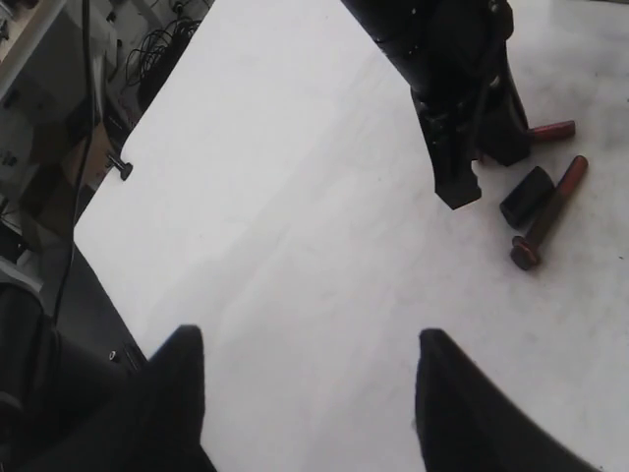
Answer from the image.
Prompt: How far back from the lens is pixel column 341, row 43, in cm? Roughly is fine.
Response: 52 cm

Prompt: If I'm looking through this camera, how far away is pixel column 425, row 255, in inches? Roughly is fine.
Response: 14 in

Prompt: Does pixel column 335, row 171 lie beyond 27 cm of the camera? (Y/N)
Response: Y

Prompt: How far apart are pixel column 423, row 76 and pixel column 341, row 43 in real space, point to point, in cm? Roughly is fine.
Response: 29 cm

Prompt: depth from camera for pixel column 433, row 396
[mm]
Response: 105 mm

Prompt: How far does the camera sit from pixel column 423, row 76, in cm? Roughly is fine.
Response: 26 cm

